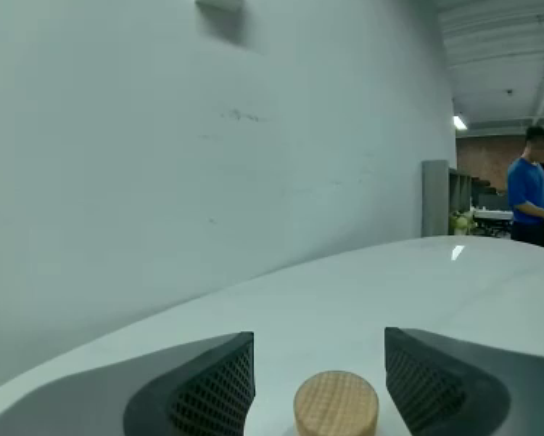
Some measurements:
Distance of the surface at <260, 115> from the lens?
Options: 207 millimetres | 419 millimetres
419 millimetres
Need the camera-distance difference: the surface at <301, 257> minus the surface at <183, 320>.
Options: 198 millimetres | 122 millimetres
198 millimetres
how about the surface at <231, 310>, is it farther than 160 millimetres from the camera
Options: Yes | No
Yes
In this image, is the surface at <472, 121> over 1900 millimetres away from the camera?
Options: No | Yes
Yes
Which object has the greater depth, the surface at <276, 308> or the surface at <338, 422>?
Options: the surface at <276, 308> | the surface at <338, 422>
the surface at <276, 308>
